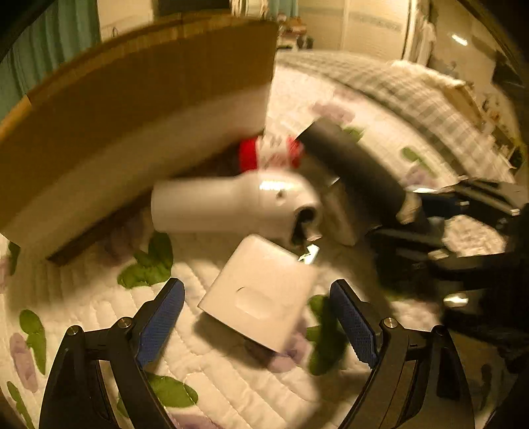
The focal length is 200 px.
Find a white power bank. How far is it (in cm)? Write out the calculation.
Location: (260, 294)
Endpoints: (222, 269), (301, 312)
Size in pixels = sqrt((301 - 222)^2 + (312 - 269)^2) = 90 px
Actual size ≈ 3.9 cm
Distance from the camera = focal length * actual size / size in pixels = 200 * 3.9 / 90 = 8.7 cm
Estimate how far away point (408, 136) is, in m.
0.167
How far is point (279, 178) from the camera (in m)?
0.099
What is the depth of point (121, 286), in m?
0.102
